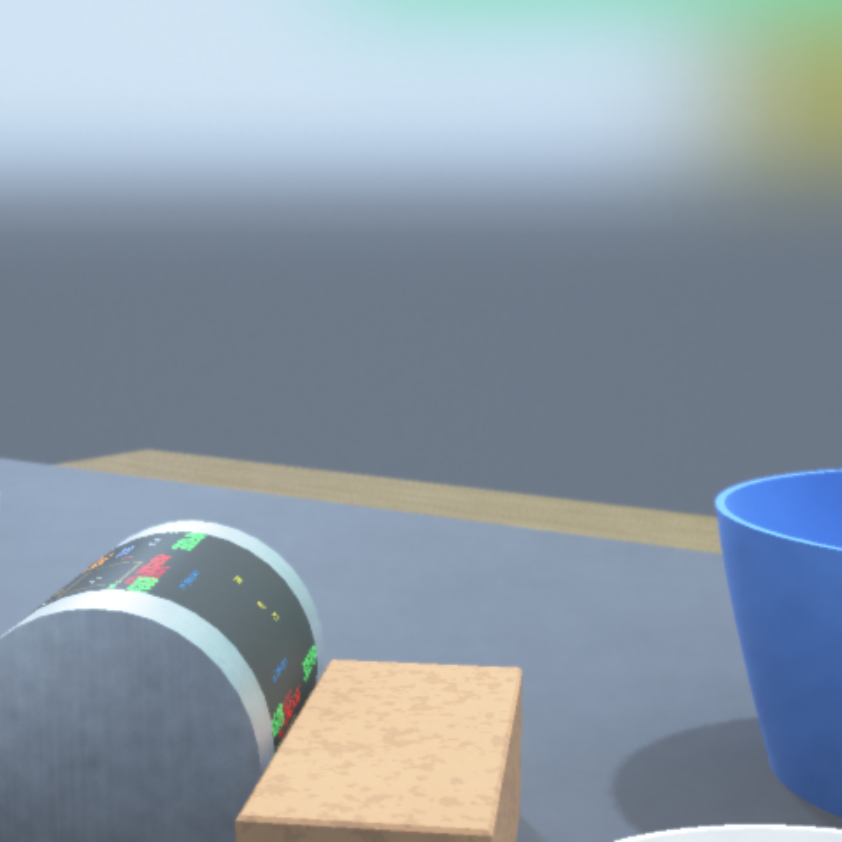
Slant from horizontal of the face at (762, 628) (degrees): 78°
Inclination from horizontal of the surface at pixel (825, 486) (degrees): 82°
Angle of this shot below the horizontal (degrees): 7°
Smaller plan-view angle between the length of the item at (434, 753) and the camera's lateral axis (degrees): 84°
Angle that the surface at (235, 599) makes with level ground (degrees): 37°
